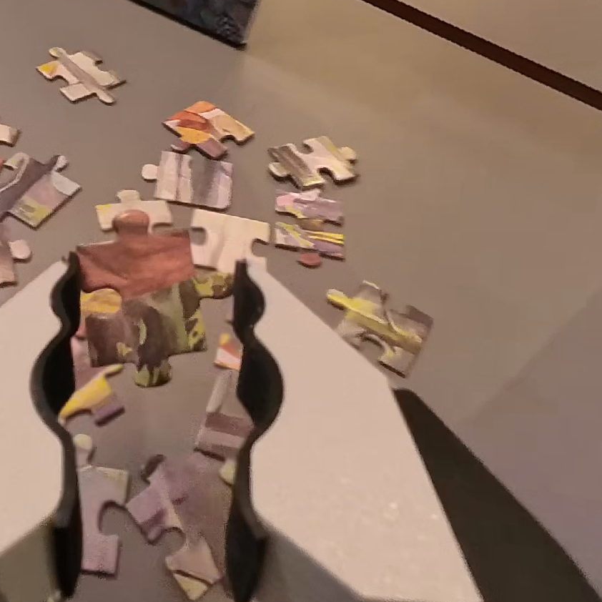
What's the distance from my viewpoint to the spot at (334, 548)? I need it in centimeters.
That's 7.0cm.
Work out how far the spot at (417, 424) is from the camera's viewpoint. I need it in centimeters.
Close to 9.2cm.
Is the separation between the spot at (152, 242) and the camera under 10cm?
nope
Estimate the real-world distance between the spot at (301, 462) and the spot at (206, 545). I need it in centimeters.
Best guess: 11.1cm.
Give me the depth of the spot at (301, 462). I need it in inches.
Maybe 3.2in.
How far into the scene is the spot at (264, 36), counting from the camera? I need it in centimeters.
Its depth is about 34.6cm.
